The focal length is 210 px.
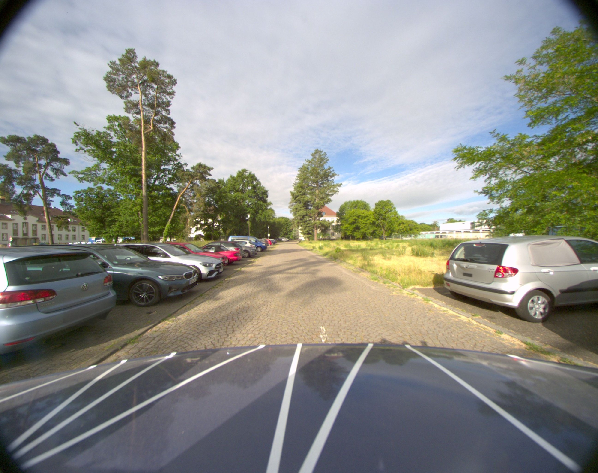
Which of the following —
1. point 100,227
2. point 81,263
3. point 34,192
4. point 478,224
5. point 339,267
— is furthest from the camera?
point 100,227

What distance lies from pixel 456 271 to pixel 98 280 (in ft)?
23.2

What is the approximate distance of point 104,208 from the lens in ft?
196

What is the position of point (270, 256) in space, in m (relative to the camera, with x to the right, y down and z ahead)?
(-2.81, 1.64, 19.94)

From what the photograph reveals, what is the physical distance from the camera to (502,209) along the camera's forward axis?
828cm

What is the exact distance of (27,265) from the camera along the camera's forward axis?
2883mm

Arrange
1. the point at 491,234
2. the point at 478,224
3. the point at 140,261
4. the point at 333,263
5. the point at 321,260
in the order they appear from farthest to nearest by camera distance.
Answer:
the point at 321,260, the point at 333,263, the point at 478,224, the point at 491,234, the point at 140,261

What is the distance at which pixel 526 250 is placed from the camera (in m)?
3.84

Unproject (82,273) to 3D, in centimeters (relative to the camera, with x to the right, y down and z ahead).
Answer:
(-362, 57, 350)

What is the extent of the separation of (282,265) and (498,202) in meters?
10.8

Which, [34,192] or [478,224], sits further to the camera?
[34,192]

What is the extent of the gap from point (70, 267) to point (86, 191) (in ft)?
258

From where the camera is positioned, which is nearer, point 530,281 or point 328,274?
point 530,281

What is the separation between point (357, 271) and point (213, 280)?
21.7 feet

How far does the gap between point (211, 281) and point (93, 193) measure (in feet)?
244

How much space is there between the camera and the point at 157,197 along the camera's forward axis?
149 feet

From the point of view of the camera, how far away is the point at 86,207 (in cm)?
5614

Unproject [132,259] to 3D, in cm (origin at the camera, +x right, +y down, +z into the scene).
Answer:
(-498, 62, 622)

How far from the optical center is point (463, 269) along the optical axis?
14.7 feet

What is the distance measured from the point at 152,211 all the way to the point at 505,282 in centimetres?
5382

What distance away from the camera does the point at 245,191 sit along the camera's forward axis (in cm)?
7995

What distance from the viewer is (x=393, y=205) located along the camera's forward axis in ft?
190

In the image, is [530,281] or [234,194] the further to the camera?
[234,194]
